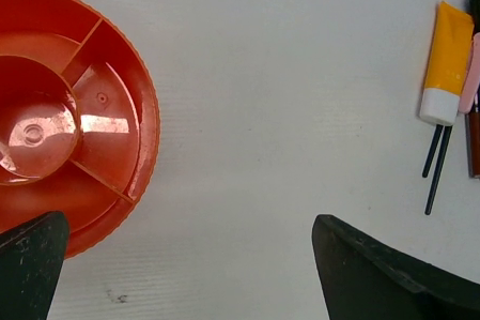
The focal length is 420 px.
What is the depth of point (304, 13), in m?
0.36
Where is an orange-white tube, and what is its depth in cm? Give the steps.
Location: (450, 49)
Endpoints: (429, 61), (467, 68)
Apparent size = √((467 − 429)² + (68 − 61)²) = 39 px
Real size ≈ 3.7 cm
Distance from the camera = focal length × real size / apparent size = 420 × 3.7 / 39 = 39.8 cm
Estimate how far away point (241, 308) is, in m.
0.34
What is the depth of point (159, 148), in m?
0.33
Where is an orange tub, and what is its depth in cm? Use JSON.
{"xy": [15, 121], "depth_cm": 25.2}
